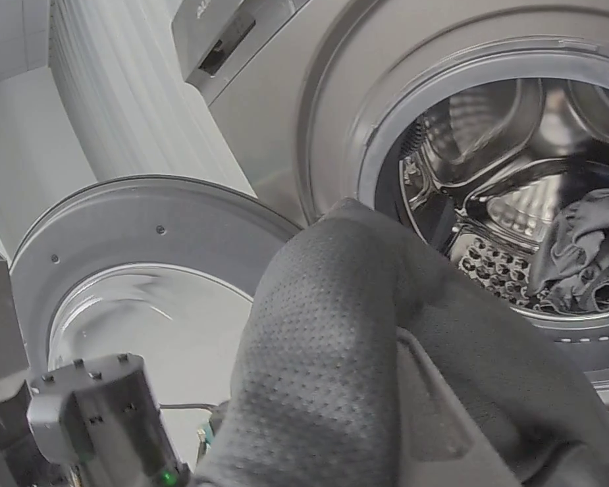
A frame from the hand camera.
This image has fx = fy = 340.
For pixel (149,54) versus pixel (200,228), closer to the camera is pixel (200,228).
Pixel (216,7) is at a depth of 28 cm.
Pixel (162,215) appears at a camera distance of 33 cm.
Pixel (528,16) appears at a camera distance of 13 cm.
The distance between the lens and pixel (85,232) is 33 cm.
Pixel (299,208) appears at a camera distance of 38 cm.
